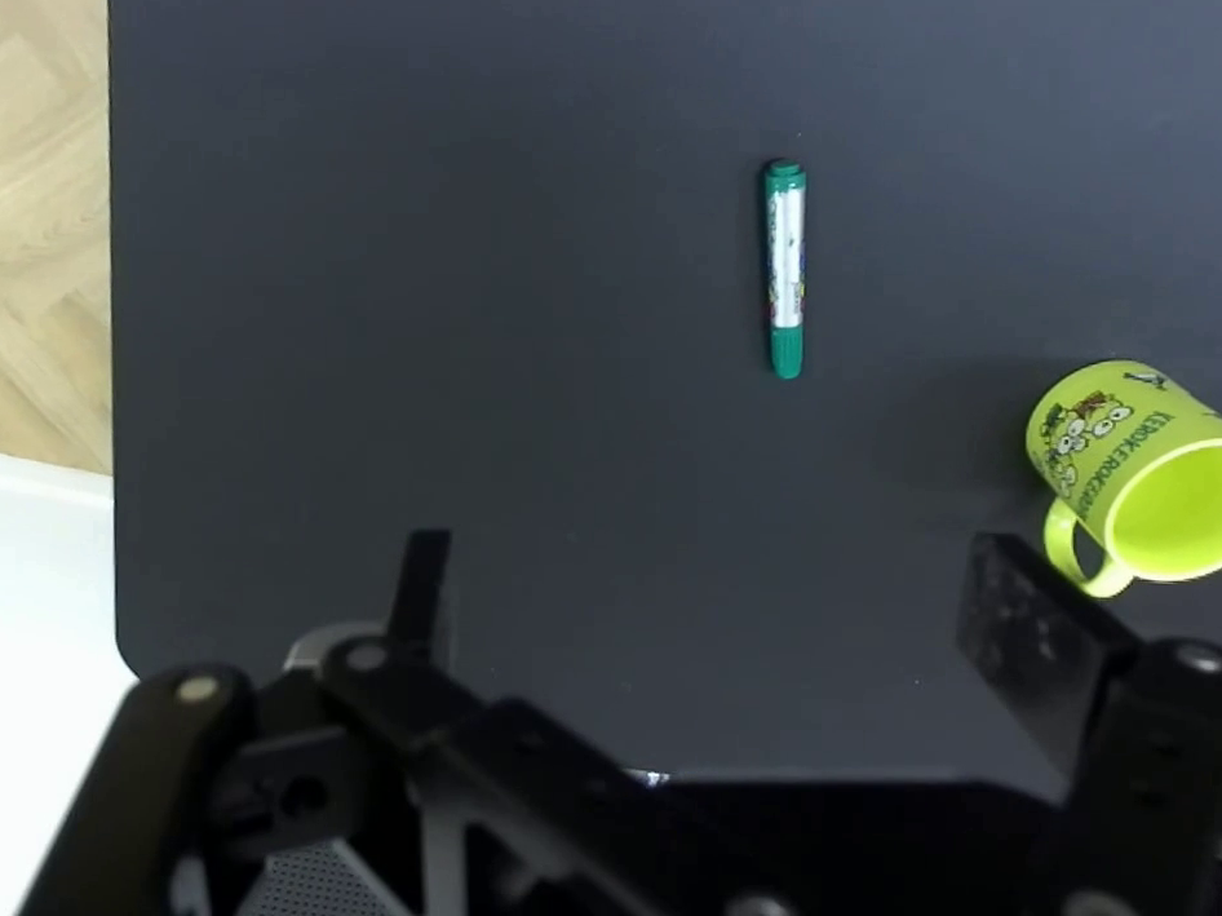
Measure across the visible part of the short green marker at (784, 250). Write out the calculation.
Physical size ≈ 12.0 cm
Edges: (784, 160), (784, 377)
Size in pixels = 377 - 160 = 217 px
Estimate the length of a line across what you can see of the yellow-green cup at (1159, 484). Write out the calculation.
Physical size ≈ 12.2 cm
Edges: (1134, 362), (1180, 580)
Size in pixels = √((1180 - 1134)² + (580 - 362)²) = 223 px
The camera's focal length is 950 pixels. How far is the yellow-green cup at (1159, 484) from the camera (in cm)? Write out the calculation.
Depth = focal length · physical size / size in pixels = 950 · 12.2 / 223 = 52.0 cm
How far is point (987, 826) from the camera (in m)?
0.09
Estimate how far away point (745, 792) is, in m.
0.10
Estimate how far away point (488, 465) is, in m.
0.58
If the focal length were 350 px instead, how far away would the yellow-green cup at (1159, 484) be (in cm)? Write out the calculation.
Depth = focal length · physical size / size in pixels = 350 · 12.2 / 223 = 19.1 cm
